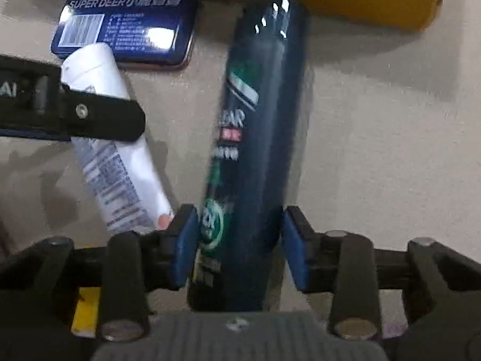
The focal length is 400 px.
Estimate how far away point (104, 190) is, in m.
0.160
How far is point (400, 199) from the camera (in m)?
0.145
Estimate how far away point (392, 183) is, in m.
0.147
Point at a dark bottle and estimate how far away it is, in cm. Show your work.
Location: (263, 80)
Edges: (214, 149), (290, 162)
Size in the image = √((290 - 214)² + (162 - 149)²) = 77 px
True size ≈ 2.6 cm
Distance = focal length × true size / size in the image = 400 × 2.6 / 77 = 13.5 cm
